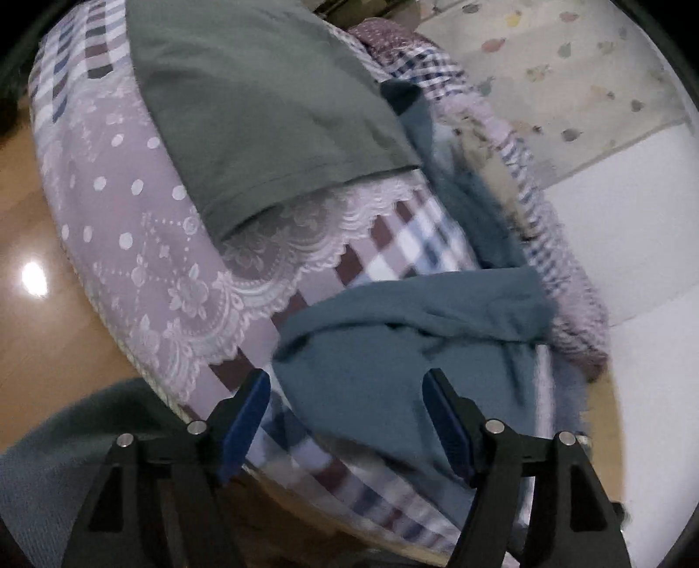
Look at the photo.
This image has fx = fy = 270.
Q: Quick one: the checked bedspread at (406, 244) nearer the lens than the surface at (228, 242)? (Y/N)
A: N.
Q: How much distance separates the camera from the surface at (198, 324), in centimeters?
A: Approx. 11.9 cm.
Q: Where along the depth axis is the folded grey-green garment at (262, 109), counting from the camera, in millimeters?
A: Approx. 121 mm.
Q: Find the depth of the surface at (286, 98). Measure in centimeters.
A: Approx. 13.4 cm.
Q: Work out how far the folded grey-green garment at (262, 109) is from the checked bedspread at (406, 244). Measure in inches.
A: Approx. 6.0 in.
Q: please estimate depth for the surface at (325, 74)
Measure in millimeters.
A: Approx. 168 mm.
